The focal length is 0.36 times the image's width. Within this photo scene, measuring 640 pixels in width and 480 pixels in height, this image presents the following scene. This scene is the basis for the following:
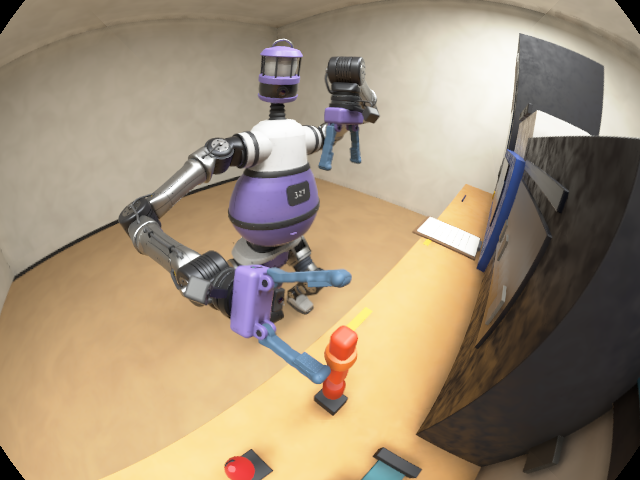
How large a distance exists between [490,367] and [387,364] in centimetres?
26.3

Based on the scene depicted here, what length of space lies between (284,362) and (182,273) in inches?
43.68

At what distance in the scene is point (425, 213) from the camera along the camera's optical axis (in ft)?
9.378

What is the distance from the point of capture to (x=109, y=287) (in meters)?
1.464

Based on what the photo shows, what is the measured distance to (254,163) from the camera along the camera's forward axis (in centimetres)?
72.4

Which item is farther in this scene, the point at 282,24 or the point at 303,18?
the point at 282,24

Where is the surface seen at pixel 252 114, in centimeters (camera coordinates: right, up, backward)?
(-125.1, 232.5, -368.5)

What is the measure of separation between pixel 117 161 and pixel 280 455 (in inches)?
150.24

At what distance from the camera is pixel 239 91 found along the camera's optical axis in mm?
3270

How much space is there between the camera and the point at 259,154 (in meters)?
0.710

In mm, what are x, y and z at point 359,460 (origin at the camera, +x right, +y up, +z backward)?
(67, -375, -257)

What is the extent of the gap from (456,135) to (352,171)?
66.07 inches

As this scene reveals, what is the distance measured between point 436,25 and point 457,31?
0.891 ft

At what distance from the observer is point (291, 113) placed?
3761 millimetres

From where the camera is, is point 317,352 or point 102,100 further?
point 102,100

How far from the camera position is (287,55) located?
1.824ft

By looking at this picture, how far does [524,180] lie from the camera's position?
439 millimetres

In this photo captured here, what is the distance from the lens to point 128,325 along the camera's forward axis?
1199 millimetres

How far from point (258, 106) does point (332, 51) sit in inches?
68.10

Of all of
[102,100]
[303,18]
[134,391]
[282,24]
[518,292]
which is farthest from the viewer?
[282,24]

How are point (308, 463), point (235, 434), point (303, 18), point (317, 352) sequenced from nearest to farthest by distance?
point (308, 463), point (235, 434), point (317, 352), point (303, 18)

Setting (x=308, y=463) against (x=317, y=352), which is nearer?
(x=308, y=463)

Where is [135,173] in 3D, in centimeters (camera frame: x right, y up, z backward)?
(-278.6, 100.4, -257.2)
